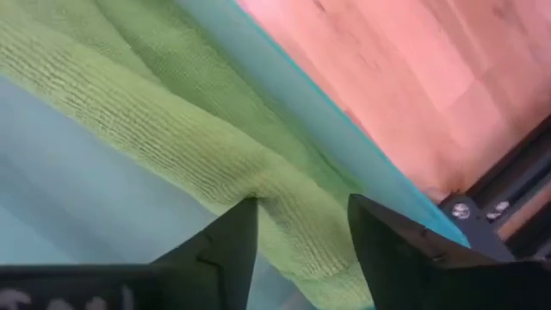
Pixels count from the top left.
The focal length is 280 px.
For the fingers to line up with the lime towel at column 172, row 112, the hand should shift 5 centimetres left.
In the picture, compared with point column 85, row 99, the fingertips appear lower.
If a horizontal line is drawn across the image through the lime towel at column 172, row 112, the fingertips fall below it.
